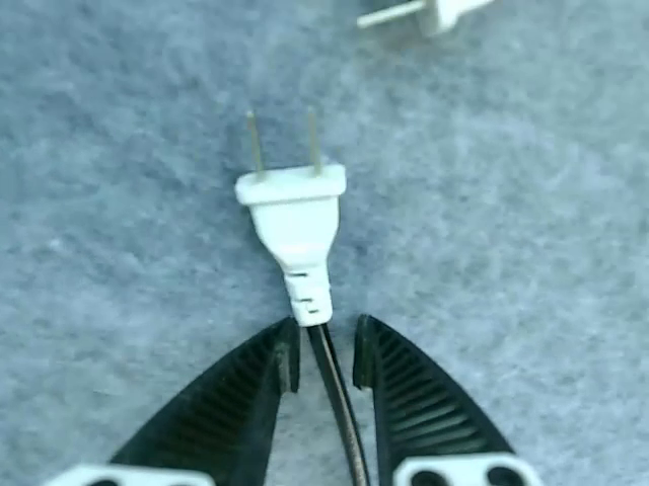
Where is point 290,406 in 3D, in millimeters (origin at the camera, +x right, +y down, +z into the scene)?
(-12, 46, 129)

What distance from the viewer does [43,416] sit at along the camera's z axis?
12.4 cm

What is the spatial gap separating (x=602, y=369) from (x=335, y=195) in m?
0.097

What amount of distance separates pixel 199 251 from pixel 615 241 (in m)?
0.107

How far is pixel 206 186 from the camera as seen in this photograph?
10.7 centimetres

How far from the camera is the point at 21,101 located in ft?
0.321

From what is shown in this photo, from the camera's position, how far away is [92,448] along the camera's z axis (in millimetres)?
128

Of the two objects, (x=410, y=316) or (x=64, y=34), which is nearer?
(x=64, y=34)

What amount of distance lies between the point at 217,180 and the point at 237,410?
51mm

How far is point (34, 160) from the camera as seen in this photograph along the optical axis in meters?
0.102

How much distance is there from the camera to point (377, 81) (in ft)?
0.338

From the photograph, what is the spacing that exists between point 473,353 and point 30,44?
0.426ft

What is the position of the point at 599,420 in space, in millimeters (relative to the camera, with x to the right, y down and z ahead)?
(81, 54, 140)

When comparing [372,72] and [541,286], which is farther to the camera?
[541,286]

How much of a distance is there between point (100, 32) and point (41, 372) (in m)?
0.086

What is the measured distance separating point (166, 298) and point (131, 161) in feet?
0.114

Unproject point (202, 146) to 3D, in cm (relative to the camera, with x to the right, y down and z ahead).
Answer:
(-3.0, -2.2, 10.4)

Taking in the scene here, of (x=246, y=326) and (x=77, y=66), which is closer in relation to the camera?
(x=77, y=66)

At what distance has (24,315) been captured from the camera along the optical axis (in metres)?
0.114

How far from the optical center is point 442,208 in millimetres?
114

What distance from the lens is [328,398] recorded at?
0.130 m
